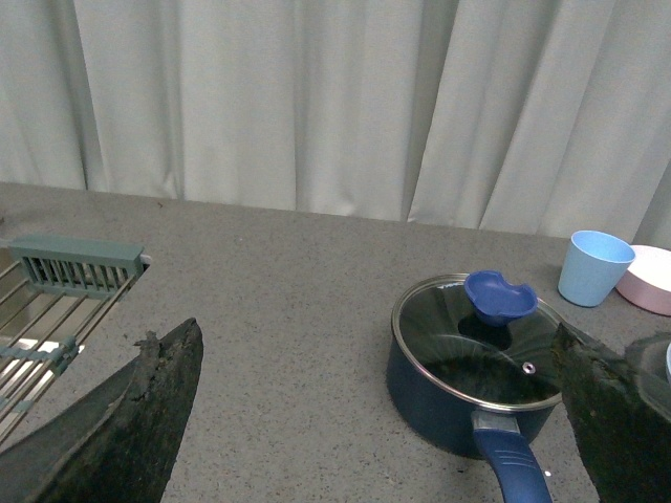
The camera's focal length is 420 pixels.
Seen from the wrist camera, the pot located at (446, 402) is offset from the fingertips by 0.08 m to the right.
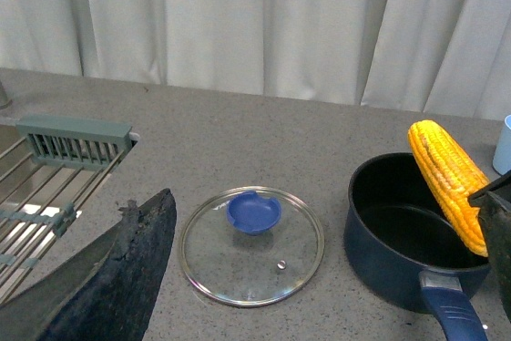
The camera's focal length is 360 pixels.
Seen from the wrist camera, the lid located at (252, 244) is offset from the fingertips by 0.05 m to the left.
